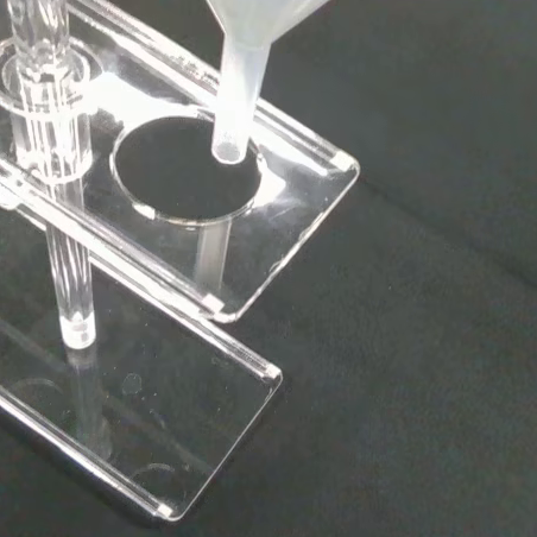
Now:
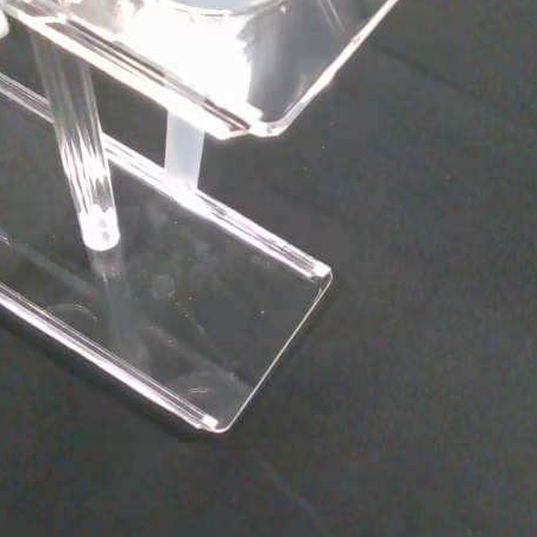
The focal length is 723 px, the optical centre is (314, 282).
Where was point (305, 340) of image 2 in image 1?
[255, 435]
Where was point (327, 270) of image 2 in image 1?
[278, 372]
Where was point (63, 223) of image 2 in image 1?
[44, 321]
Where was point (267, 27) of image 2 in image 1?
[233, 232]
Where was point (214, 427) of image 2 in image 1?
[168, 515]
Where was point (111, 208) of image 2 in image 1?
[90, 313]
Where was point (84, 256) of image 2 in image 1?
[62, 350]
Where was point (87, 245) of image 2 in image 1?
[65, 342]
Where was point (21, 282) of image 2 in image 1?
[4, 374]
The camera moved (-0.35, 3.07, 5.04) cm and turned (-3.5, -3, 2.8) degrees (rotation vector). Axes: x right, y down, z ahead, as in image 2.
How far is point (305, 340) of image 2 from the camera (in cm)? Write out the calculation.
Same point in image 1: (255, 435)
Lens distortion: small
Without the rotation = (255, 435) rotated by (3.5, 3, -2.8) degrees = (300, 391)
Shift in y = 391 − 340 = 51 px
Pixels from centre = 391 − 282 = 109 px
Depth = (focal length × move down − pixels from centre × move ahead) ÷ shift = (723 × 3.07 − 109 × 5.04) ÷ 51 = (2219.61 − 549.36) ÷ 51 = 1670.25 ÷ 51 = 32.8 cm
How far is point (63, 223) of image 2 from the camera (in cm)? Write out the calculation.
Same point in image 1: (44, 321)
Lens distortion: small
Without the rotation = (44, 321) rotated by (3.5, 3, -2.8) degrees = (88, 288)
Shift in y = 288 − 223 = 65 px
Pixels from centre = 288 − 282 = 6 px
Depth = (focal length × move down − pixels from centre × move ahead) ÷ shift = (723 × 3.07 − 6 × 5.04) ÷ 65 = (2219.61 − 30.24) ÷ 65 = 2189.37 ÷ 65 = 33.7 cm
